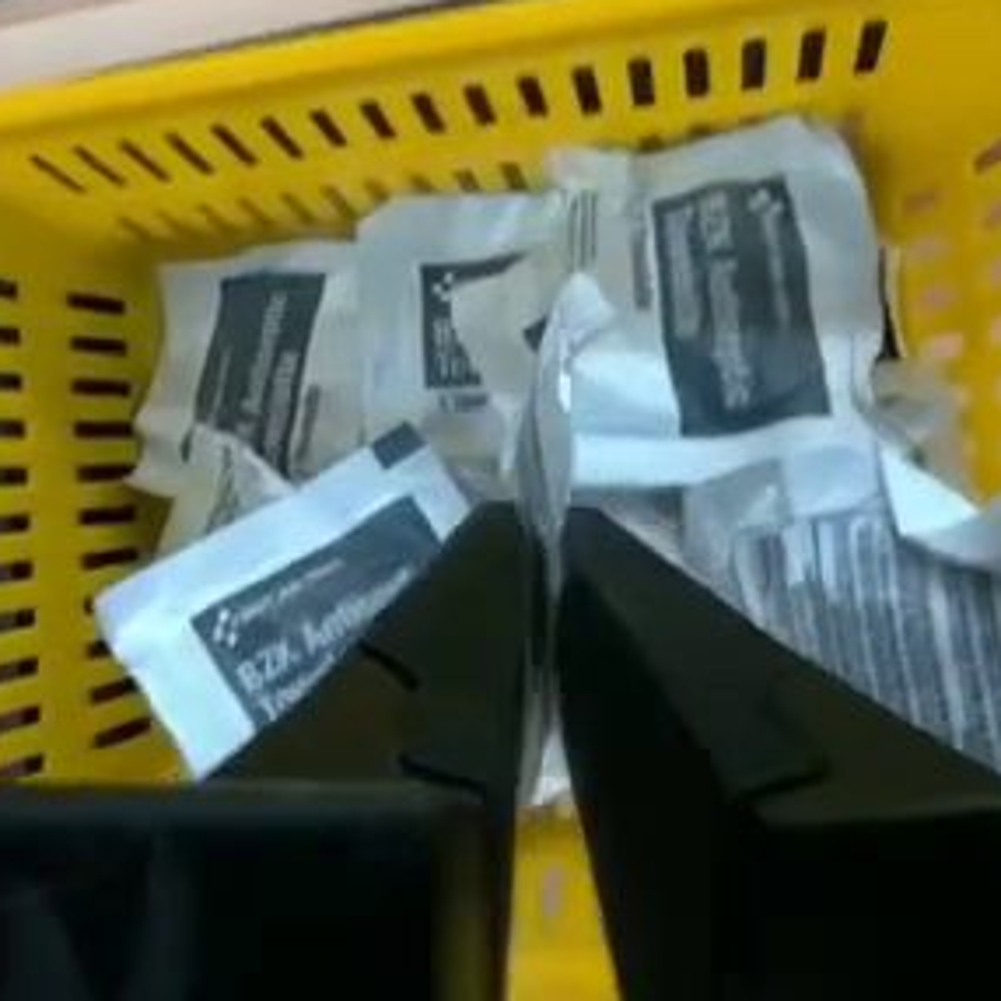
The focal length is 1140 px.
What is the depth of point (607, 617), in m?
0.083
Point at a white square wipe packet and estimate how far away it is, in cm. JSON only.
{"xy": [232, 621], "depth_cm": 15.1}
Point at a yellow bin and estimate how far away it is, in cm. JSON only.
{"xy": [915, 36], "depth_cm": 13.2}
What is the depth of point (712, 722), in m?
0.066
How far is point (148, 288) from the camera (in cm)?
19.3
